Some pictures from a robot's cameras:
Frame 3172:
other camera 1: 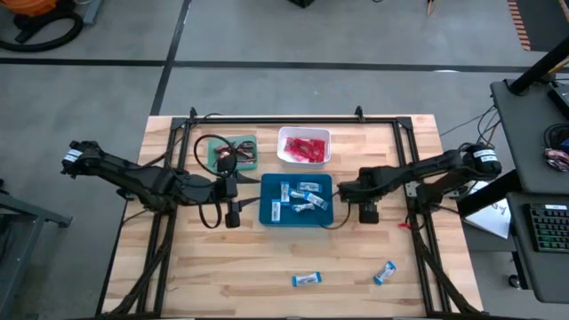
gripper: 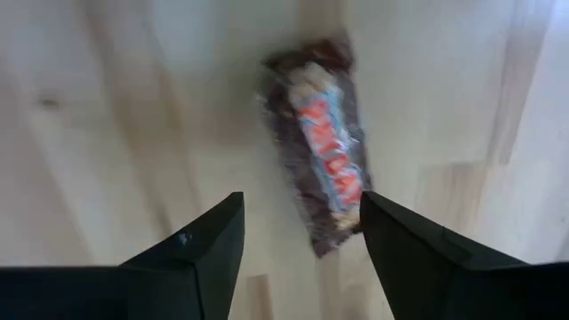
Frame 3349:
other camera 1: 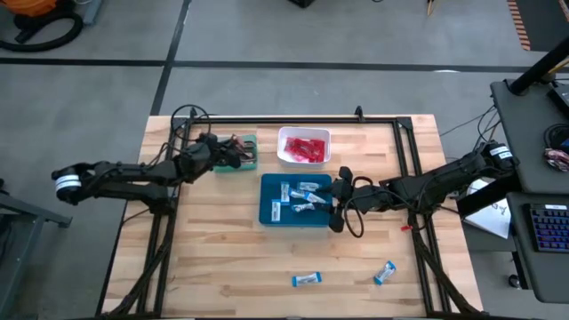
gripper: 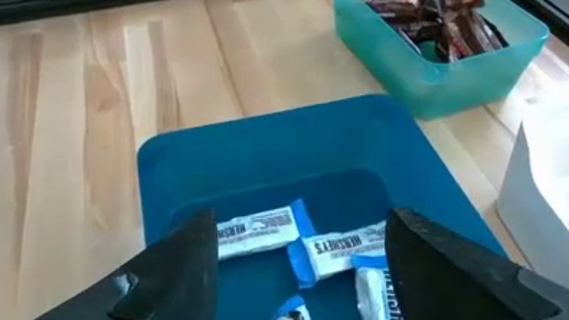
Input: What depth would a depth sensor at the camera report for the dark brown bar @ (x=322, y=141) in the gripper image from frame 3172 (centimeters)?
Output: Roughly 12.5 cm
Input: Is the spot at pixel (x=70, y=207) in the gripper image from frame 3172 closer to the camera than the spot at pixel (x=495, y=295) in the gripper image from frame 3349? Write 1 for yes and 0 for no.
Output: 0
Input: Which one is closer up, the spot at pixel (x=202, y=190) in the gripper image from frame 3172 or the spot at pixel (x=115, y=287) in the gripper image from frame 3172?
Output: The spot at pixel (x=115, y=287) in the gripper image from frame 3172
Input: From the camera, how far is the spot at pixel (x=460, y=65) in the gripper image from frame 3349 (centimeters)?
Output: Roughly 36.7 cm
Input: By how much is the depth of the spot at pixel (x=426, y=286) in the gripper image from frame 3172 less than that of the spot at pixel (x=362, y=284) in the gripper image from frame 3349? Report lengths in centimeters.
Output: 21.7 cm
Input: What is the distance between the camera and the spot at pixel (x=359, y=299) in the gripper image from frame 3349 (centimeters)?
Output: Roughly 28.6 cm
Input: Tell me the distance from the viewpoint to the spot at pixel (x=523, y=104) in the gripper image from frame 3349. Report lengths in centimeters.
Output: Roughly 43.0 cm
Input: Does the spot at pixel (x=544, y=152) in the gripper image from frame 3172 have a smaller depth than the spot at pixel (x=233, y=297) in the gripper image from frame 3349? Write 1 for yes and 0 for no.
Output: 1
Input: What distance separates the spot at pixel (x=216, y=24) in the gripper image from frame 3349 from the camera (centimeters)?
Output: Roughly 52.8 cm
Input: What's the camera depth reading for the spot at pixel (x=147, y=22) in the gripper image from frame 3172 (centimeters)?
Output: Roughly 11.4 cm
